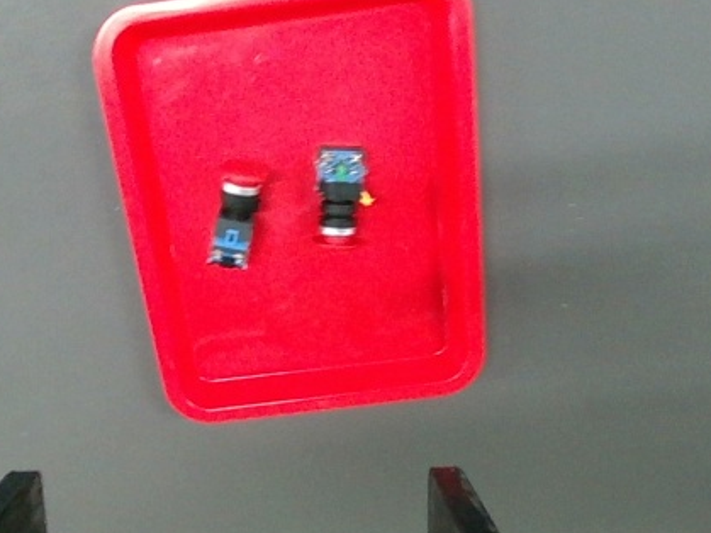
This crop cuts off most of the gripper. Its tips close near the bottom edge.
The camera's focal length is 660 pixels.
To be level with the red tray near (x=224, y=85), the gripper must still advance 34.5cm.
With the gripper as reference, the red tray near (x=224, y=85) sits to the left.
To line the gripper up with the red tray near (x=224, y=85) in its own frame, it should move 3.2cm to the left and 16.6cm up.
